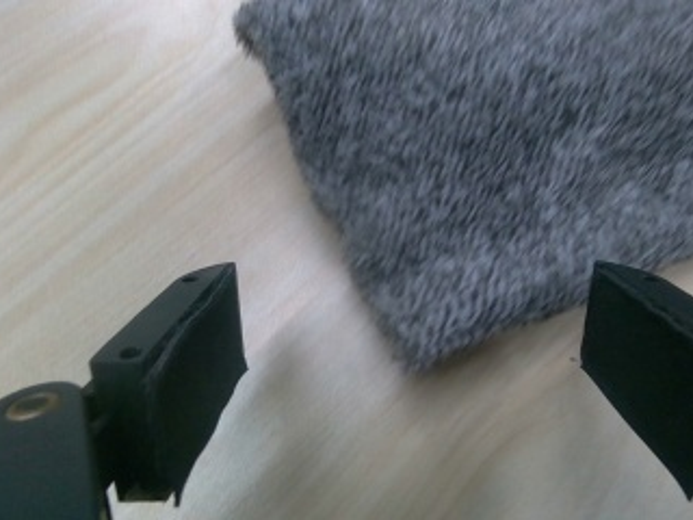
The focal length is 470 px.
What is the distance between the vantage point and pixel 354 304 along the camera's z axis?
0.433ft

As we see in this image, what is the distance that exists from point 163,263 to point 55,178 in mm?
46

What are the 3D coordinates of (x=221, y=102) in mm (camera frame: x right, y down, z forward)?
(-40, -51, 155)

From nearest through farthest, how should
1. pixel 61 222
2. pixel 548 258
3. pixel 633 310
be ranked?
pixel 633 310 < pixel 548 258 < pixel 61 222

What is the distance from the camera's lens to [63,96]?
0.518 ft

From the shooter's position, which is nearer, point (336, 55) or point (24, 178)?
point (336, 55)

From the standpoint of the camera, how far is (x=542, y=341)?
0.126m

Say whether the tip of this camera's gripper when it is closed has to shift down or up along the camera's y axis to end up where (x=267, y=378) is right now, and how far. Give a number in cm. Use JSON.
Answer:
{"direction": "down", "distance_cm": 2.4}

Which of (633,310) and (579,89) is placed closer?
(633,310)

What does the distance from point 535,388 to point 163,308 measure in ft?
0.313

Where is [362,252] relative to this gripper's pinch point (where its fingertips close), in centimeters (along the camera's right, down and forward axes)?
(-1.0, -0.9, 0.3)

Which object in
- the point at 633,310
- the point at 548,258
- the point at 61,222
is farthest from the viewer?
the point at 61,222

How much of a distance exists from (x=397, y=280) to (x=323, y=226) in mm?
36

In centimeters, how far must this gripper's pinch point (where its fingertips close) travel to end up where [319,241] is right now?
3.6

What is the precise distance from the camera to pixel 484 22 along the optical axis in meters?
0.111

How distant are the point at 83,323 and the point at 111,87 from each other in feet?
0.260

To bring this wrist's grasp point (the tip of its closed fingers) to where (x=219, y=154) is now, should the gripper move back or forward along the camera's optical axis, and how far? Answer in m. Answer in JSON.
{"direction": "forward", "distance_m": 0.036}

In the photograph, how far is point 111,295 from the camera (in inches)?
5.33

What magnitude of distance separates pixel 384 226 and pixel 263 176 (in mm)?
51

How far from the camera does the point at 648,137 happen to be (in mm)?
112

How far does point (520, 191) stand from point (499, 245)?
0.014m

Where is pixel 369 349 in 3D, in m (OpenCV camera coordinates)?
(0.006, 0.024, 0.128)

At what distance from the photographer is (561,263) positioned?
0.354 feet

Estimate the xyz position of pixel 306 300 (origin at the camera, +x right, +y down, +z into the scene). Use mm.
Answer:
(-11, 11, 133)

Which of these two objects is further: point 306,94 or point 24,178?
point 24,178

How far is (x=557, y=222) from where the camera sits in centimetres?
11.2

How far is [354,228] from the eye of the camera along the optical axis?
117 millimetres
